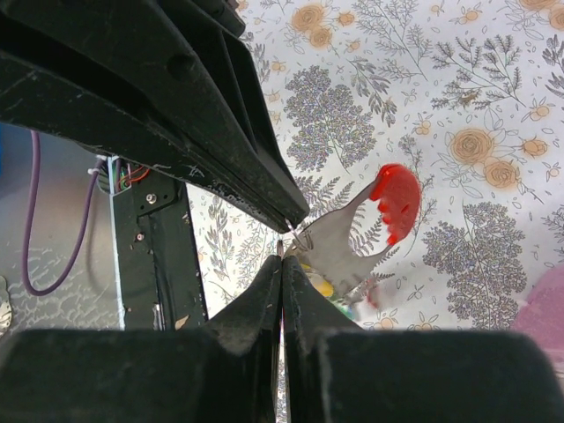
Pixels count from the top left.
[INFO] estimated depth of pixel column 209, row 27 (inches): 5.4
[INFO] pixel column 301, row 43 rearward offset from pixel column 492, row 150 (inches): 5.1
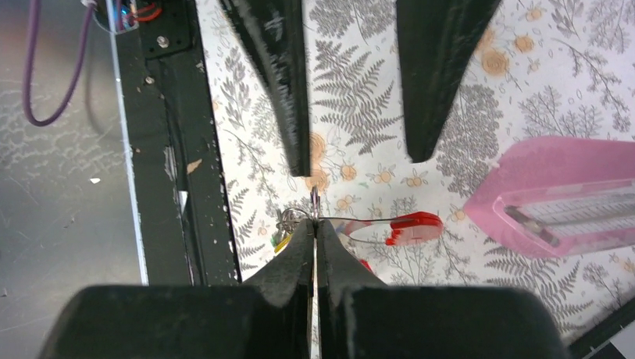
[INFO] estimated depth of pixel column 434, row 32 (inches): 3.8
